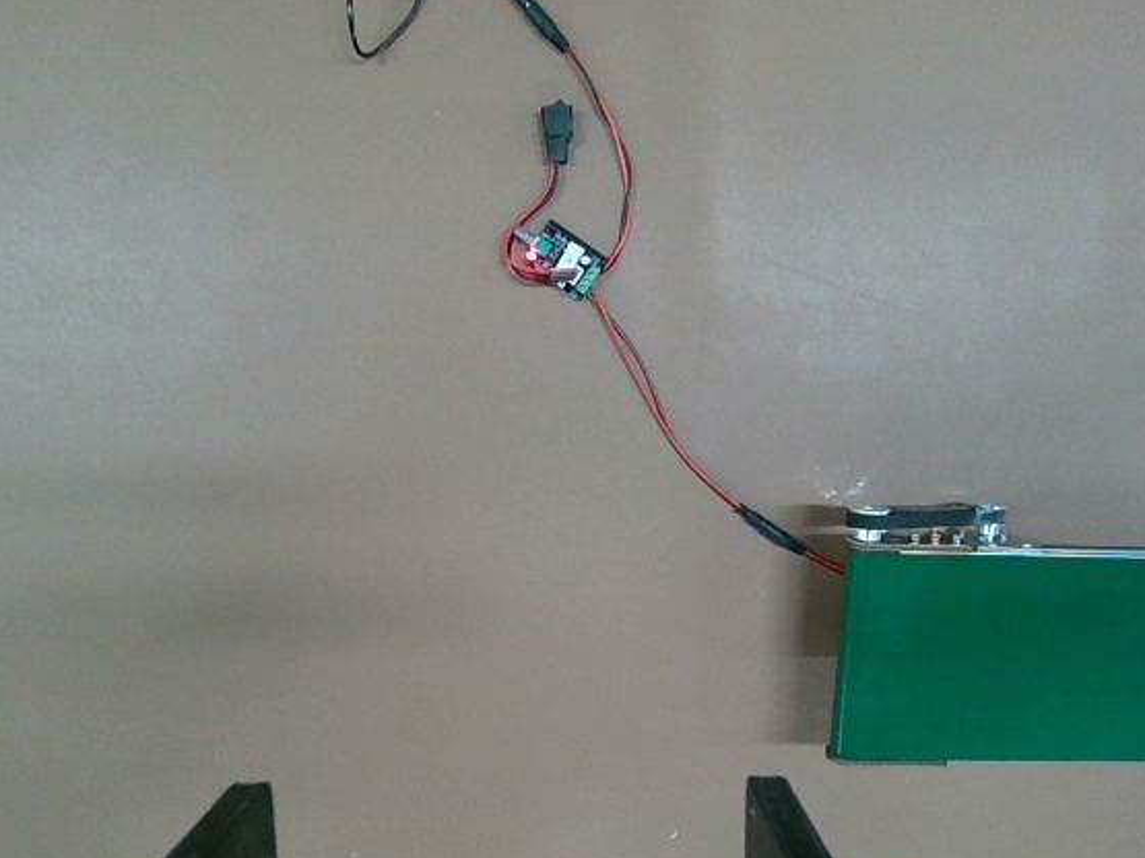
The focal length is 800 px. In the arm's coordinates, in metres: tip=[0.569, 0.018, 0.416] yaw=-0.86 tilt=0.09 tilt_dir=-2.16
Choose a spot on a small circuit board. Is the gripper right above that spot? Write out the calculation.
Small circuit board: pixel (570, 258)
Where the gripper would land: (537, 478)
Offset right in the image ≈ 0.026 m
Offset up in the image ≈ 0.153 m
Image right, in the arm's axes = (cos(yaw), sin(yaw)) = (cos(-0.86), sin(-0.86)) = (0.652, -0.758)
Image up, in the arm's axes = (-sin(yaw), cos(yaw)) = (0.758, 0.652)
Move = offset right × image right + offset up × image up = 0.026 × (0.652, -0.758) + 0.153 × (0.758, 0.652) = (0.133, 0.080) m
New position = tip + move = (0.569, 0.018) + (0.133, 0.080) = (0.702, 0.098) m
Length of the move = √(0.133² + 0.080²) = 0.155 m
Lined up (within 0.02 m)? 0.155 ≥ 0.02, so no
